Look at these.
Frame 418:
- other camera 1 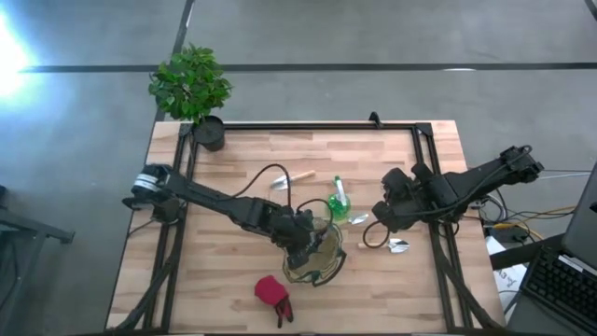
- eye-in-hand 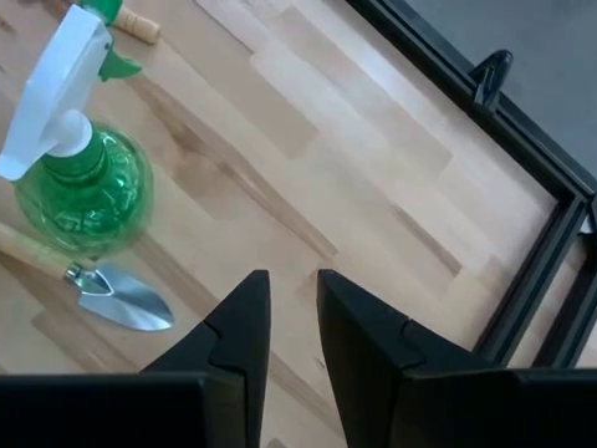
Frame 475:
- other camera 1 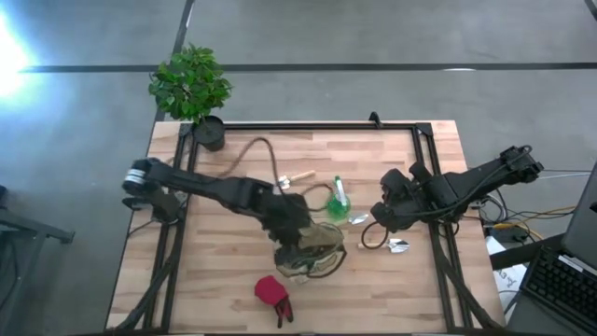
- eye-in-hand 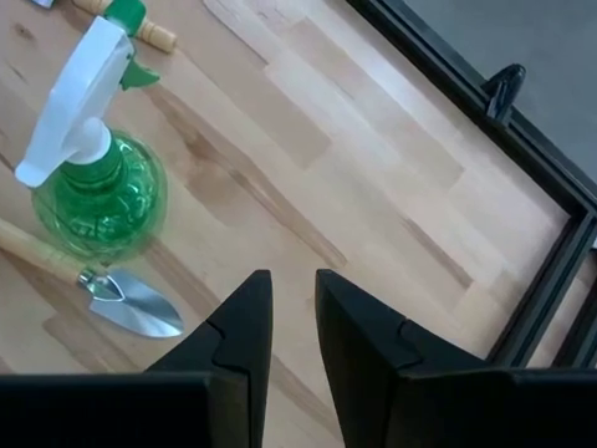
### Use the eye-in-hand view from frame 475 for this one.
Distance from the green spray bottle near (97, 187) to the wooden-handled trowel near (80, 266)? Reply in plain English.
I'd say 83 mm.

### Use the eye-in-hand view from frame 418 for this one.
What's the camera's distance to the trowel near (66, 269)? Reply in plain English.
Close to 269 mm.

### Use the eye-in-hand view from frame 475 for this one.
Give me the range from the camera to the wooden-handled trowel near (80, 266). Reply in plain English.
About 273 mm from the camera.

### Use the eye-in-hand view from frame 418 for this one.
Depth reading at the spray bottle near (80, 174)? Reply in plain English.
Approximately 212 mm.

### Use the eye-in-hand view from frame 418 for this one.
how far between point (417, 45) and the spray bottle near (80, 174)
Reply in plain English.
It's about 358 mm.

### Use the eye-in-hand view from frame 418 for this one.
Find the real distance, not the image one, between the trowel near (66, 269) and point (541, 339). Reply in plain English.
That's roughly 405 mm.

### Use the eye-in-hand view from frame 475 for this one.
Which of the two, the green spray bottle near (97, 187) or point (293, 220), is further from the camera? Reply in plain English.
Point (293, 220) lies farther out.

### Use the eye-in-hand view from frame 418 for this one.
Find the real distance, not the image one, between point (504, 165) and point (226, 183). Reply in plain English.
Roughly 291 mm.

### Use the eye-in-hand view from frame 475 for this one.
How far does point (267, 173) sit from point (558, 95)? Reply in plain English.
About 1974 mm, straight-line.

